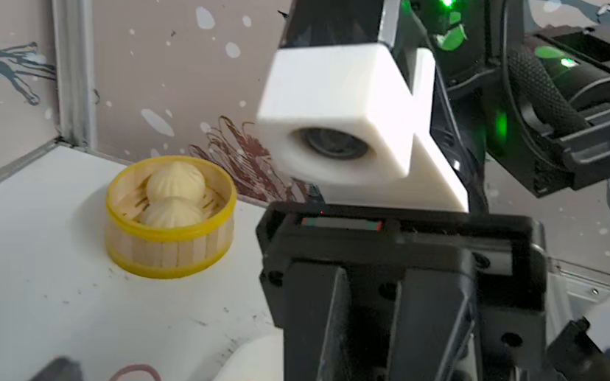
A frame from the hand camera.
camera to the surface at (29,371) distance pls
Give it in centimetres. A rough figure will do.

53 cm.

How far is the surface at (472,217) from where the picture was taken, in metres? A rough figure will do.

Approximately 0.17 m.

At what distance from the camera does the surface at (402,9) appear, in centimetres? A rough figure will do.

Around 12 cm.

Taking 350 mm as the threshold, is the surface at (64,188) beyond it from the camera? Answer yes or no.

yes

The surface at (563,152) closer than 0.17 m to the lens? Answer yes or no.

no

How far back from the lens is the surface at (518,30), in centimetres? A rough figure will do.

It's 22 cm away.

